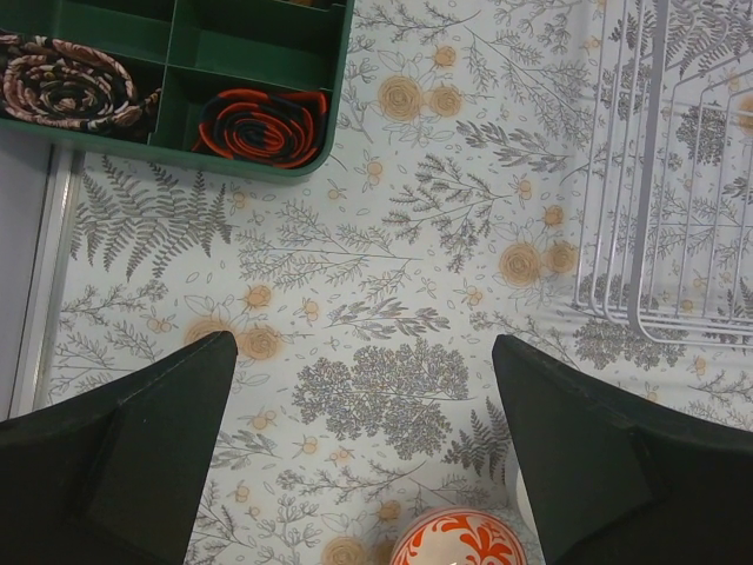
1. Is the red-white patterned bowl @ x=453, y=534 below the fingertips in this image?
yes
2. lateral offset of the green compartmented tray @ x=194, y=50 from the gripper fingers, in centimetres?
left 13.7 centimetres
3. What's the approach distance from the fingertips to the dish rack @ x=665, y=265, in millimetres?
about 218 millimetres
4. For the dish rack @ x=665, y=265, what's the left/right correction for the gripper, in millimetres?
right 288 millimetres
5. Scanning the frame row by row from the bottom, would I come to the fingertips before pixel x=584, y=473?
no
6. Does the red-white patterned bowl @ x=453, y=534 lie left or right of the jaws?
right
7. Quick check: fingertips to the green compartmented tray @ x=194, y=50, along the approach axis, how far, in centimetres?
about 29.2 centimetres
